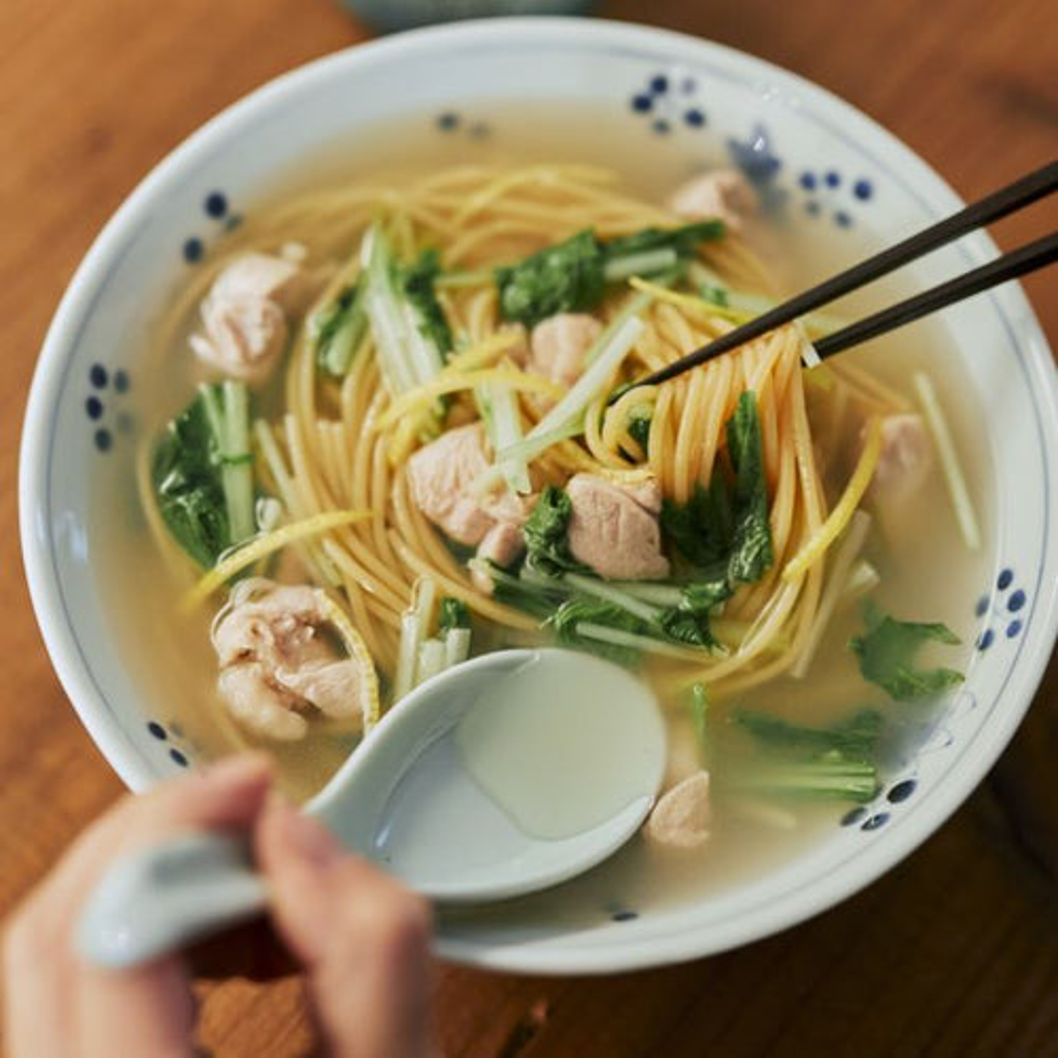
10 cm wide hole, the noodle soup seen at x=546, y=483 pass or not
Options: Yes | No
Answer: No
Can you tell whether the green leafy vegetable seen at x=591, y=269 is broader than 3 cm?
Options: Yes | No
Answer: No
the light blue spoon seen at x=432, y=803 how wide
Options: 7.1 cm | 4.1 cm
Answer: 4.1 cm
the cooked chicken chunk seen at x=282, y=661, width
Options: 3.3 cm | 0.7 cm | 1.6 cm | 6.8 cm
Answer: 3.3 cm
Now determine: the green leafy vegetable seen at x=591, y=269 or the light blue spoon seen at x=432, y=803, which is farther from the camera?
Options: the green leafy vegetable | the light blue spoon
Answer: the green leafy vegetable
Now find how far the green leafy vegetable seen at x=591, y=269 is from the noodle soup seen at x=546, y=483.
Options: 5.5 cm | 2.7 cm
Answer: 5.5 cm
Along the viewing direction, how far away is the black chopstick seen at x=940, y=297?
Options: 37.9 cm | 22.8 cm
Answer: 37.9 cm
